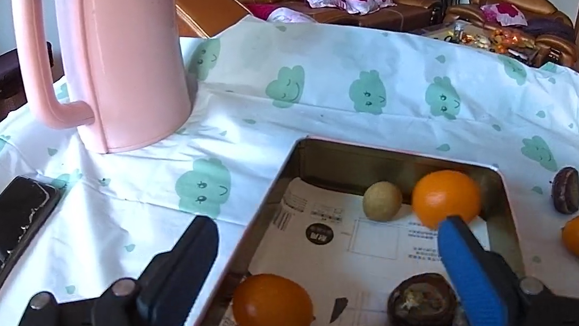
1. Give me the depth of the dark brown fruit located at (564,186).
224 mm
2. is the yellow-brown round fruit located at (381,200) thinner than 10 mm across
True or false?
false
